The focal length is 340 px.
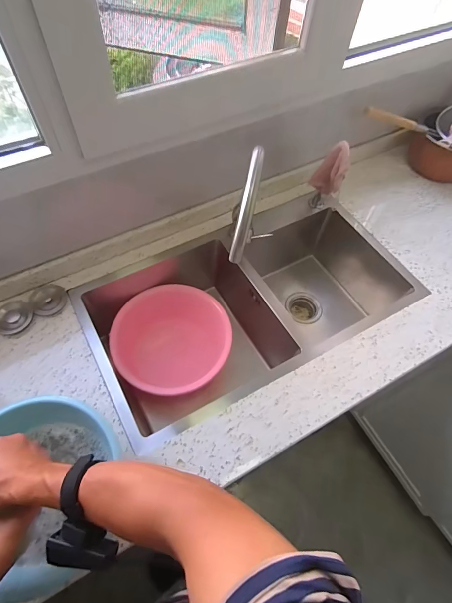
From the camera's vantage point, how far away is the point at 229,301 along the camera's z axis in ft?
3.378

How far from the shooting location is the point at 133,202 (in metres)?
0.848

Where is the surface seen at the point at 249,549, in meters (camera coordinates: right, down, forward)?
(0.018, 0.195, 0.254)

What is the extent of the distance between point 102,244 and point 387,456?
1.297 metres

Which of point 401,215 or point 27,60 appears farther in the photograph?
point 401,215

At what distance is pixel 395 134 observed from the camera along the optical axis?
1.099 m

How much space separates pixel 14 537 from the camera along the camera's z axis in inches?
15.08

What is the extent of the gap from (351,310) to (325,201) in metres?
0.348

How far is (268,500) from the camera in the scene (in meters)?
1.309

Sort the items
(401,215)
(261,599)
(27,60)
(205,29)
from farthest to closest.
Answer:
(401,215), (205,29), (27,60), (261,599)

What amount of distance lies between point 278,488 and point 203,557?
47.69 inches

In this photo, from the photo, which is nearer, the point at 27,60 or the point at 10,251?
the point at 27,60

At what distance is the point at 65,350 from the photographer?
2.331ft

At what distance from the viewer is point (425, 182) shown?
1.082 meters

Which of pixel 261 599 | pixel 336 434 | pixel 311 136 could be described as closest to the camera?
pixel 261 599

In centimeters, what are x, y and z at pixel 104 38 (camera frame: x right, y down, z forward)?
(-19.1, -40.9, 54.1)

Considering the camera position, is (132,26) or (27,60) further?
(132,26)

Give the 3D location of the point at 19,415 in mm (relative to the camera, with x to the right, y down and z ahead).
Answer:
(-394, 219, 610)

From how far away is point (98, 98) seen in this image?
1.942 ft

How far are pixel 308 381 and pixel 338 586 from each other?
0.499 m

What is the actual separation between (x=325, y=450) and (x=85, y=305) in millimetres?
1074

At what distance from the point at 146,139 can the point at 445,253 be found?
0.803m

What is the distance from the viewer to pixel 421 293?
0.856m
